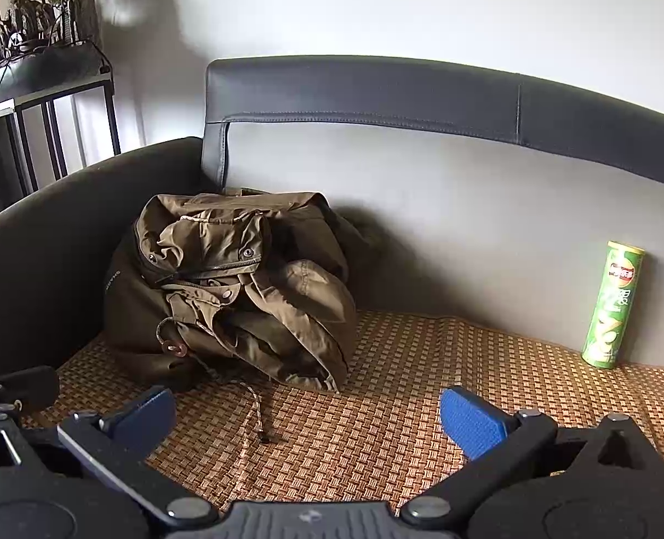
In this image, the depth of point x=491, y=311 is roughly 67 centimeters.
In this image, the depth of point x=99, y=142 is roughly 93 centimeters.
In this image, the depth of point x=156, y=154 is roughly 72 centimeters.
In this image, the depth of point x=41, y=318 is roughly 50 centimeters.
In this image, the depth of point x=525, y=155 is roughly 56 centimeters.
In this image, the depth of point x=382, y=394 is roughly 50 centimeters.
